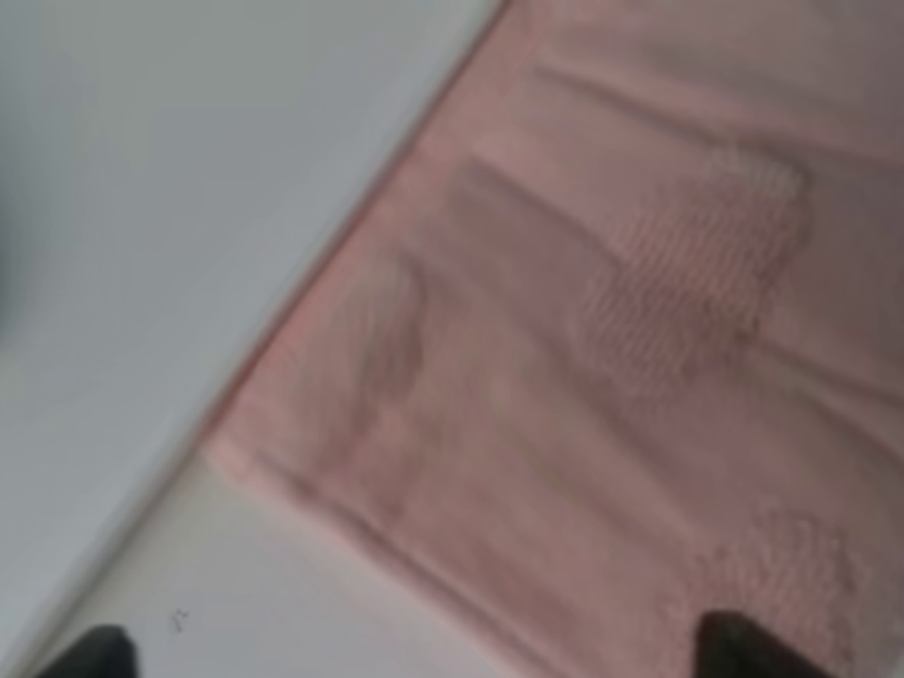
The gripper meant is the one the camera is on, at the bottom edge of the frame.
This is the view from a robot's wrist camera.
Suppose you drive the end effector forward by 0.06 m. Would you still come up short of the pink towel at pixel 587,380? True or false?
true
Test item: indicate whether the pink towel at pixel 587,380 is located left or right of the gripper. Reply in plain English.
Relative to my fingers, the pink towel at pixel 587,380 is on my right.
